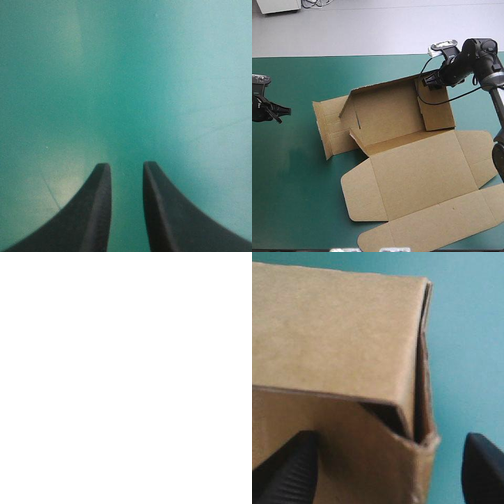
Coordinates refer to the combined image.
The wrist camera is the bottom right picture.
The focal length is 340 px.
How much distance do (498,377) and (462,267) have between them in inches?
3.41

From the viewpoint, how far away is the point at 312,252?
0.875 ft

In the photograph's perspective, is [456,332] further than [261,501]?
Yes

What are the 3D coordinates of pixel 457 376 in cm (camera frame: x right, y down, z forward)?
(5.8, -0.1, 25.3)

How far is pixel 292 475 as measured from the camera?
0.096 metres

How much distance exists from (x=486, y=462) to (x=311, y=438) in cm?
5.5

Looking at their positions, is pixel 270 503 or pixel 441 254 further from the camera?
pixel 441 254

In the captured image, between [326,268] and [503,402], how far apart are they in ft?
0.549

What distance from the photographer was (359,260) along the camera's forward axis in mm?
262

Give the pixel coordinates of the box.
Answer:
(290, 333)

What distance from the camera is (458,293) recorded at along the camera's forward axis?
9.99 inches

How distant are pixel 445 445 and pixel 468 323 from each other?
0.092 meters

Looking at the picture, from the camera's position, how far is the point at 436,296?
0.255 metres

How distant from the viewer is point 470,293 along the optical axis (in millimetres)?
253

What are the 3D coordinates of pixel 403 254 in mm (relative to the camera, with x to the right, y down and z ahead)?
(19, -94, 258)

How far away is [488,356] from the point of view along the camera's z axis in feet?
0.825

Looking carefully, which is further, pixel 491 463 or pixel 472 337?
pixel 472 337

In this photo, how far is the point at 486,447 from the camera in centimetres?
10.6
